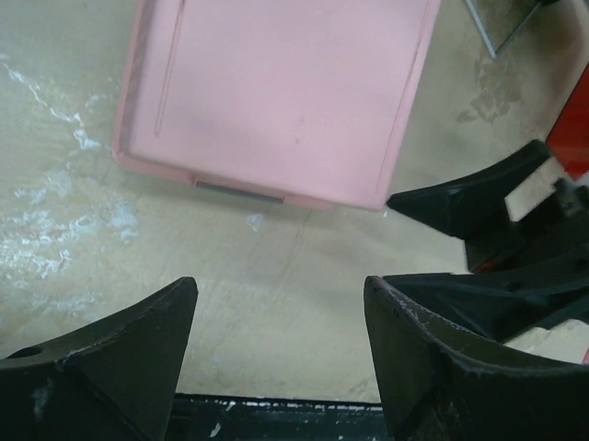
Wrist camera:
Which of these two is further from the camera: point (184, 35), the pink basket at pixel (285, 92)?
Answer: It would be the pink basket at pixel (285, 92).
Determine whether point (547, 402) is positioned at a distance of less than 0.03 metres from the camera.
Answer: nope
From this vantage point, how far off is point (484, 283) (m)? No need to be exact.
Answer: Maybe 0.21 metres.
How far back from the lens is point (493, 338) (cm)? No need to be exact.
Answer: Roughly 22 centimetres.
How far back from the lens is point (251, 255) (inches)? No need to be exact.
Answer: I'd say 13 inches.
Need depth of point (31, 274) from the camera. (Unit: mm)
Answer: Depth: 263 millimetres.
